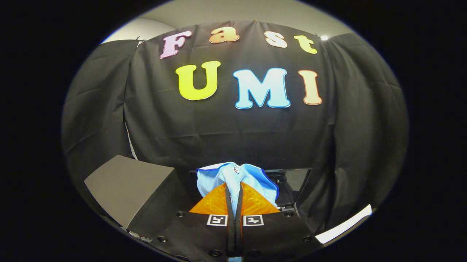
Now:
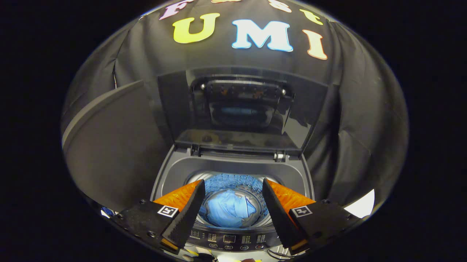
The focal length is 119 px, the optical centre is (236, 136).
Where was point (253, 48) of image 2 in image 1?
[254, 108]
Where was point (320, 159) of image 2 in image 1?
[320, 193]
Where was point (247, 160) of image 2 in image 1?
hidden
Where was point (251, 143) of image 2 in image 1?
hidden
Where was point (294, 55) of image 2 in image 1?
[291, 109]
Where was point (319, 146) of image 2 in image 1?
[319, 183]
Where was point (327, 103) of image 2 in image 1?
[323, 146]
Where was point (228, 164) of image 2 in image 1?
hidden
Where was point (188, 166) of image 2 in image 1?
hidden
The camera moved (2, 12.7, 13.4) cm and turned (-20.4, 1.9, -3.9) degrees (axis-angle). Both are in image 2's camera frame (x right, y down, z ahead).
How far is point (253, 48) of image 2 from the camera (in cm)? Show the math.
Same point in image 1: (254, 108)
Lens distortion: too large to triangulate
Estimated depth ≈ 48.0 cm
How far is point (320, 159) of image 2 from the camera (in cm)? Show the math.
Same point in image 1: (320, 193)
Lens distortion: too large to triangulate
Estimated depth ≈ 79.7 cm
